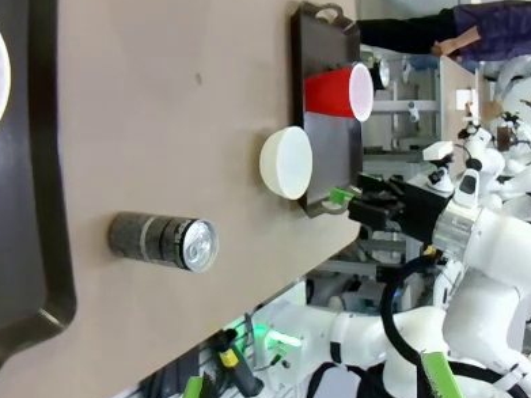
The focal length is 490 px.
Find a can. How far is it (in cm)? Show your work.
Location: (162, 239)
Edges: (158, 264), (166, 216)
Size in pixels = √((166 - 158)² + (264 - 216)²) = 49 px
Physical size ≈ 5.3 cm
Depth = focal length × physical size / size in pixels = 490 × 5.3 / 49 = 53.0 cm
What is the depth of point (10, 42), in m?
0.398
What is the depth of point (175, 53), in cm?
65.5
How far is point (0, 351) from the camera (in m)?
0.407
